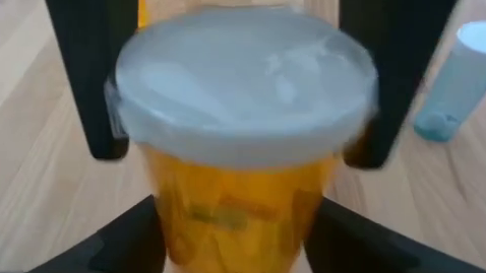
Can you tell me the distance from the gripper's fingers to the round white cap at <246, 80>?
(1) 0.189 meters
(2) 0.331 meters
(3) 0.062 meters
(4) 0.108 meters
3
